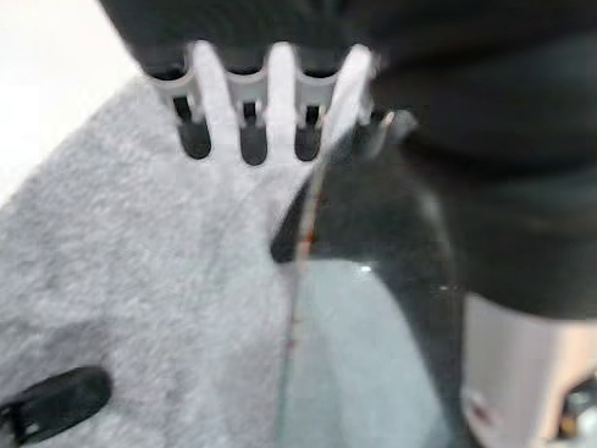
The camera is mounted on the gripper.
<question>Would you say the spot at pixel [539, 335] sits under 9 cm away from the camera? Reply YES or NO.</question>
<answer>YES.</answer>
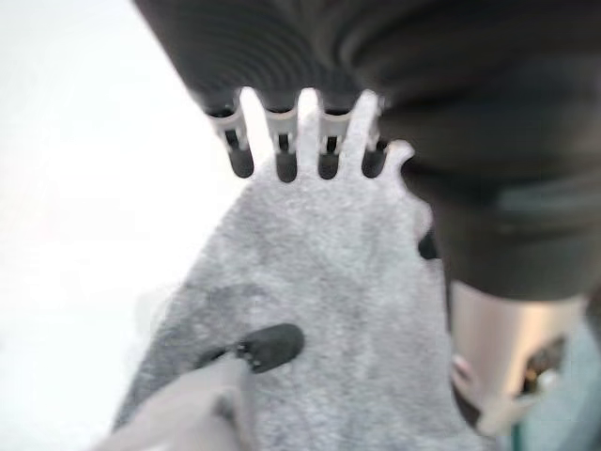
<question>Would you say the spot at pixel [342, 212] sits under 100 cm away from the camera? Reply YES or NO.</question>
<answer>YES.</answer>
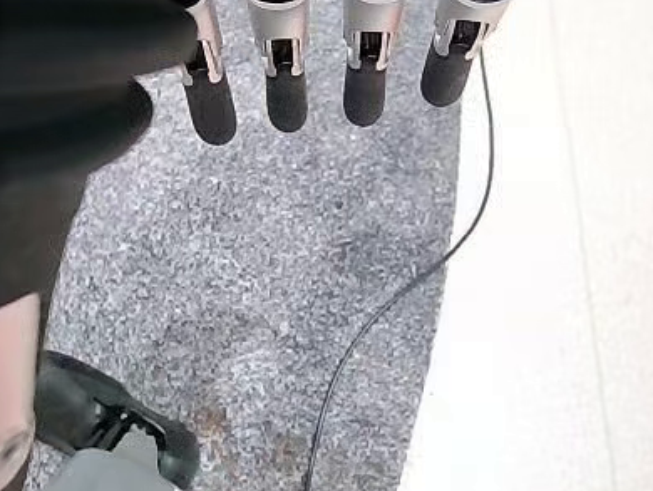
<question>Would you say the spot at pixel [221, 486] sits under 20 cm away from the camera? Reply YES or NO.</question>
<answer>NO.</answer>
